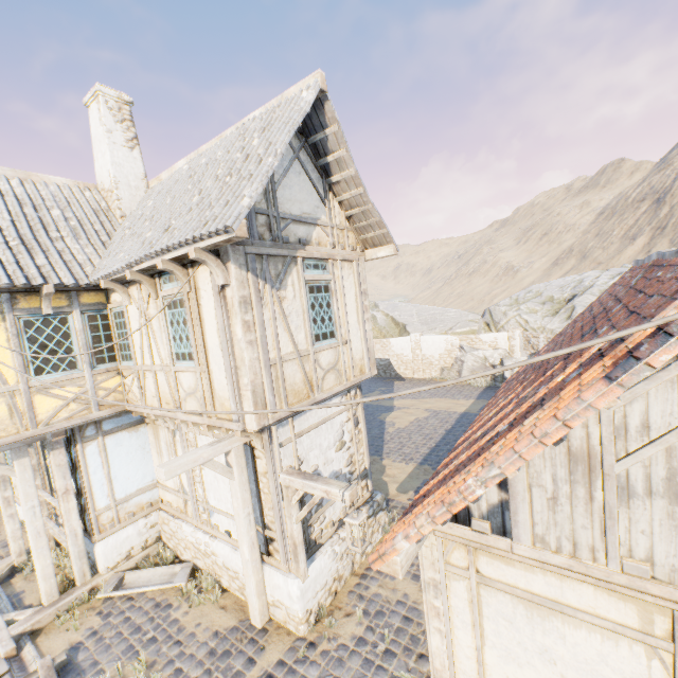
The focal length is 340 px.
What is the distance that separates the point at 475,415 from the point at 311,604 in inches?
467

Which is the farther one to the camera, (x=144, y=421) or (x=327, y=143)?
(x=144, y=421)

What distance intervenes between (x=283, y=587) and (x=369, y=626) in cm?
172

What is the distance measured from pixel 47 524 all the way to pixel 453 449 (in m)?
11.1

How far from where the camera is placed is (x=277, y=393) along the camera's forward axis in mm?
5973

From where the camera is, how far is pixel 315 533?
693 cm

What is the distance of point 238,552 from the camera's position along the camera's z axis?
23.4 feet

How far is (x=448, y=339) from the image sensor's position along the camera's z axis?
23.0 meters

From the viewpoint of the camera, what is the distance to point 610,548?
10.3ft

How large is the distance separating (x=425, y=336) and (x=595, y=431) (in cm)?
2124

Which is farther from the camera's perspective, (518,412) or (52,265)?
(52,265)

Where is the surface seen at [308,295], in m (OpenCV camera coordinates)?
(-0.60, -0.88, 6.76)

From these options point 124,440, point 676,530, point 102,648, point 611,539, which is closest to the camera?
point 676,530

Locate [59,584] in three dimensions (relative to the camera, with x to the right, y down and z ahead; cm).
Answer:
(-644, 566, 782)

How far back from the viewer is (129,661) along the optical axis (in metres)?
6.08

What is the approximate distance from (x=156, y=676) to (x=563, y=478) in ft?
23.6

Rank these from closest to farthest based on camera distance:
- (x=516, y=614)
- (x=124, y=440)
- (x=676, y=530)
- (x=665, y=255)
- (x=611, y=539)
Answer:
1. (x=676, y=530)
2. (x=611, y=539)
3. (x=516, y=614)
4. (x=665, y=255)
5. (x=124, y=440)

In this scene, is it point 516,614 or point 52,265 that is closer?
point 516,614

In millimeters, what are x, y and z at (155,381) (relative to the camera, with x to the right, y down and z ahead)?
(-3846, 898, 7094)

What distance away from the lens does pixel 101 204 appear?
9.27 m

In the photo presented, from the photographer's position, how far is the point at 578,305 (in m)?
20.2

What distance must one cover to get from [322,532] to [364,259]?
641 centimetres

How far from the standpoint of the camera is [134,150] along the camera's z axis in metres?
9.56
